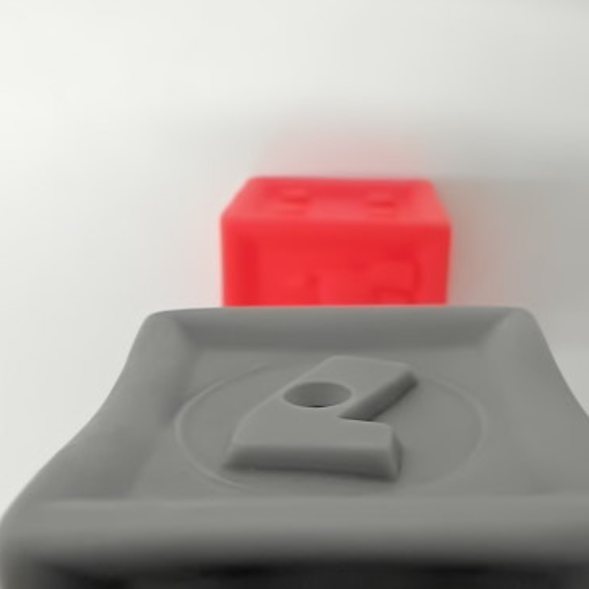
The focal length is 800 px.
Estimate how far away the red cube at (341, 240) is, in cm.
18.8
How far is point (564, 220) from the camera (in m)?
0.236
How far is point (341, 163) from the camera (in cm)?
23.1
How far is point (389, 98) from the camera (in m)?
0.226
